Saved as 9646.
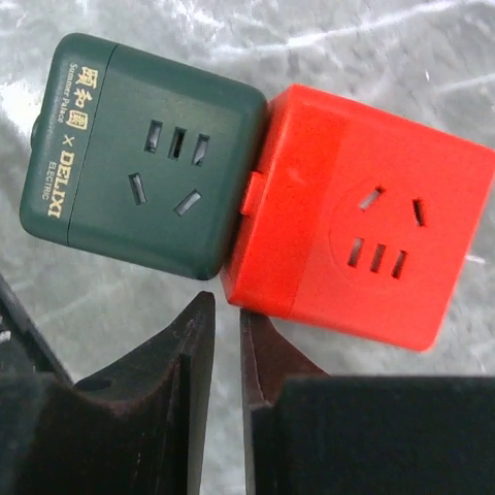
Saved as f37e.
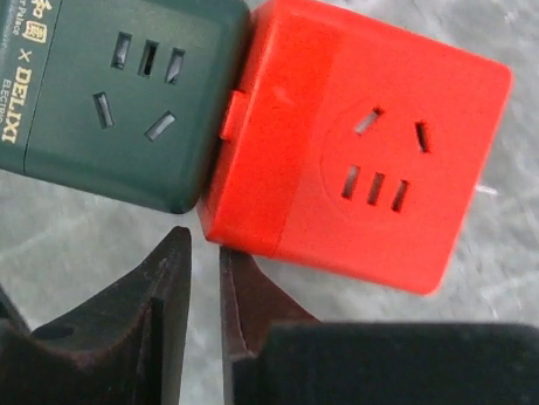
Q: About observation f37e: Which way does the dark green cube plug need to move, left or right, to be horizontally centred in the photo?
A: right
